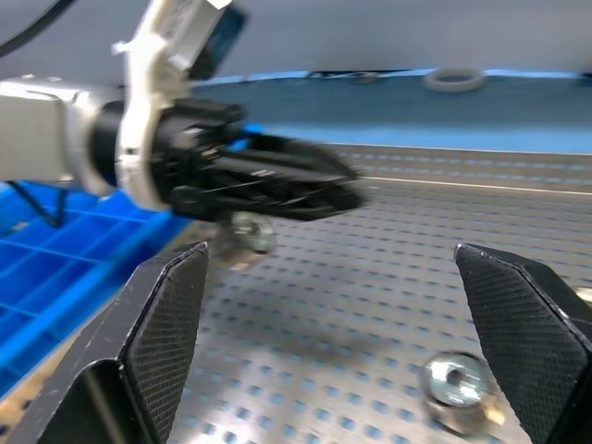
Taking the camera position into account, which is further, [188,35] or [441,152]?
[441,152]

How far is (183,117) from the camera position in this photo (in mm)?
176

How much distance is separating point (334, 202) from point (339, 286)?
141mm

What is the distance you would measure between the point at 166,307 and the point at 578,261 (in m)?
0.32

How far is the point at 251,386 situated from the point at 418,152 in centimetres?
28.3

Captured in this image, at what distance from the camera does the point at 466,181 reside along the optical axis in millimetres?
377

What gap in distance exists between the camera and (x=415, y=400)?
0.21 m

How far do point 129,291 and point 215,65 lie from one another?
167 millimetres

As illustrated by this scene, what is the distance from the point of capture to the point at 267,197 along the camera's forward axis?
0.17m

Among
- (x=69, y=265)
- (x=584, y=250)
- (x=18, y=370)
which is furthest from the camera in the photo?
(x=69, y=265)

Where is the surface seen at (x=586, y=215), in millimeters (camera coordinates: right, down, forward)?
(257, -8, 313)

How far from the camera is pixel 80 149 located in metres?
0.19

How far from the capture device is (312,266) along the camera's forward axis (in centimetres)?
31.5

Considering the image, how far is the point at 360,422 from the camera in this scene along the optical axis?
20.6cm

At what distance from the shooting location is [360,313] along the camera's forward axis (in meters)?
0.27

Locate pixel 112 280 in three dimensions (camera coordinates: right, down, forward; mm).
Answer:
(-123, 39, 251)

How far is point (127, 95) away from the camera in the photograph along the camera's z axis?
20.2cm

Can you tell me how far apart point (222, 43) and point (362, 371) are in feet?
0.69

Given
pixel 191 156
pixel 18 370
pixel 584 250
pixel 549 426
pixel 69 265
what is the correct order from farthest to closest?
pixel 69 265 > pixel 584 250 > pixel 18 370 > pixel 191 156 > pixel 549 426

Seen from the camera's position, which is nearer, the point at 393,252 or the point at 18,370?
the point at 18,370

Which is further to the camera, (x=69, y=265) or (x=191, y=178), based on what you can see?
(x=69, y=265)

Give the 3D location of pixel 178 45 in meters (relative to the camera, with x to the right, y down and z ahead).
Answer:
(-0.055, -0.088, 0.177)

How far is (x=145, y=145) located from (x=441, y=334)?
0.706 feet
